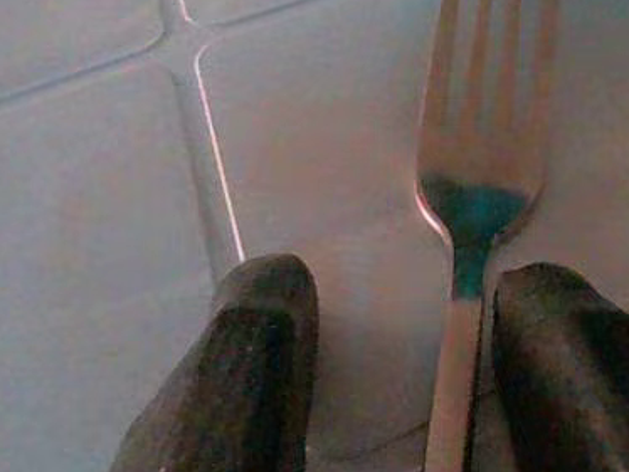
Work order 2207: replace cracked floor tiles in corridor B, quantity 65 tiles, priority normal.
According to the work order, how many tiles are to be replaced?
65 tiles
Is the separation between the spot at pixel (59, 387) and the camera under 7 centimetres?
No.
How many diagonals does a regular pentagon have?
A regular pentagon has five diagonals.
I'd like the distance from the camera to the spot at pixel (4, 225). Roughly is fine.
Roughly 13 centimetres from the viewpoint.
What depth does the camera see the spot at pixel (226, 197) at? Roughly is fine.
Looks like 13 centimetres.
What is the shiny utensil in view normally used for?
Eating food
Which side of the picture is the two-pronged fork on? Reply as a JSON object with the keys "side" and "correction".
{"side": "right", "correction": "The fork has four prongs, not two."}
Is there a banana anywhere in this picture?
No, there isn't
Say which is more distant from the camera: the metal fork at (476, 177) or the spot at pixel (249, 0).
The spot at pixel (249, 0) is deeper.
